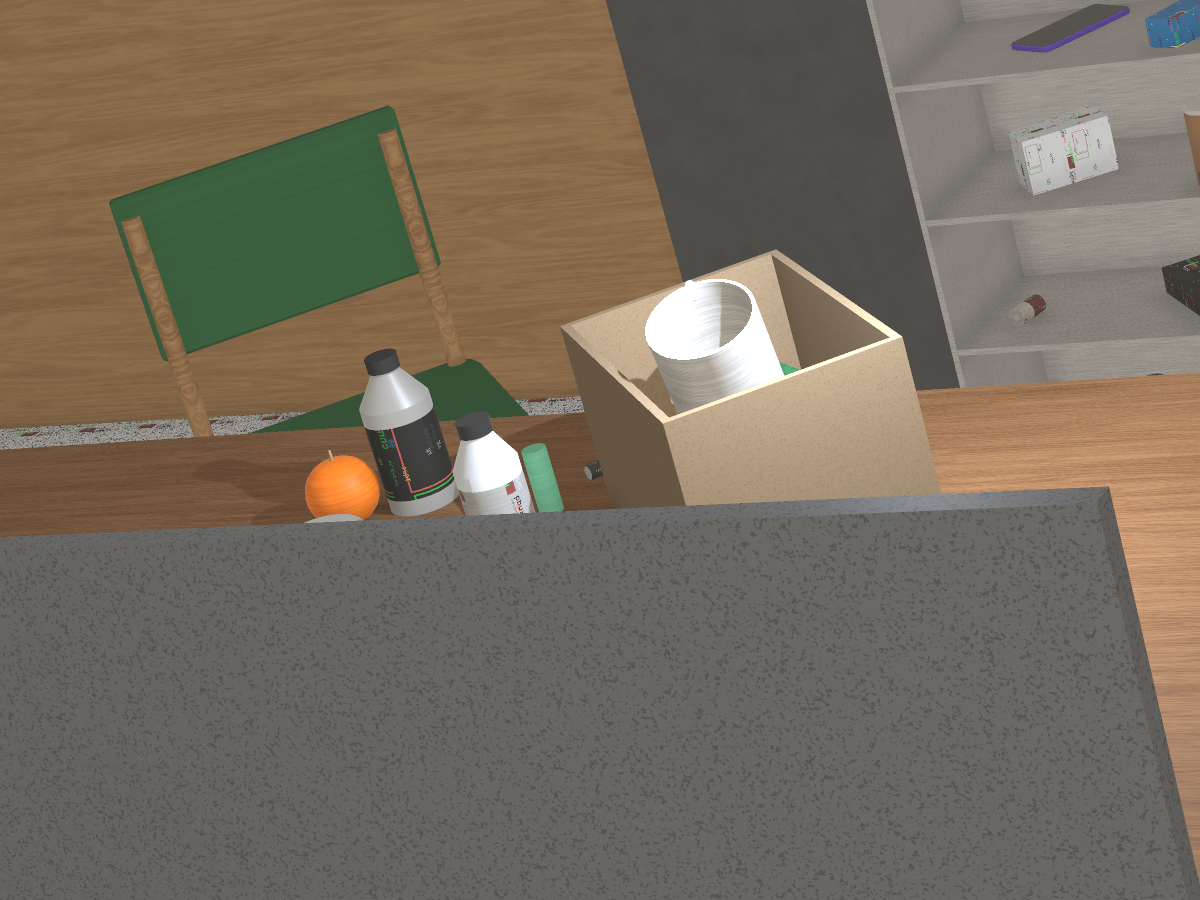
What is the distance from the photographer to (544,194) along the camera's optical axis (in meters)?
5.50

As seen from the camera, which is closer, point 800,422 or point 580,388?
point 800,422

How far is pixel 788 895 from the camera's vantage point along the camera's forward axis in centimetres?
184.1

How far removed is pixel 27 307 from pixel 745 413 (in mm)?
4010

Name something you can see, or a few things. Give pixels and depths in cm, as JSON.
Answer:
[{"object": "bottle", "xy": [405, 438], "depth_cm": 279.8}, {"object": "mug", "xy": [710, 343], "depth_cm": 254.2}]

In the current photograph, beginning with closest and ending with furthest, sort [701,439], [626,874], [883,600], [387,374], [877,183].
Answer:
[883,600]
[626,874]
[701,439]
[387,374]
[877,183]

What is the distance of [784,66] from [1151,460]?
8.179 ft

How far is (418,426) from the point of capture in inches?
110.21

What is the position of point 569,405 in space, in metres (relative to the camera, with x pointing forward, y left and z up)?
(5.631, 0.055, 0.080)

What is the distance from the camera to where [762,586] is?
1.75m

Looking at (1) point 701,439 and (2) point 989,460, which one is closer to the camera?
(1) point 701,439

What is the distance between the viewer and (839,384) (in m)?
2.42

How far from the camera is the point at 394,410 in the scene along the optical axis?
2789 mm

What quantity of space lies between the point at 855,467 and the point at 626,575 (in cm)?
68.2

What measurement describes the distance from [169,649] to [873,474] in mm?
683

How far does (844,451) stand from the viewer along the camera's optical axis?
243.7cm

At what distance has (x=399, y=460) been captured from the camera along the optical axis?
2.81 m

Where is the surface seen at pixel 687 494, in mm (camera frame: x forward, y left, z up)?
(2411, -67, -34)
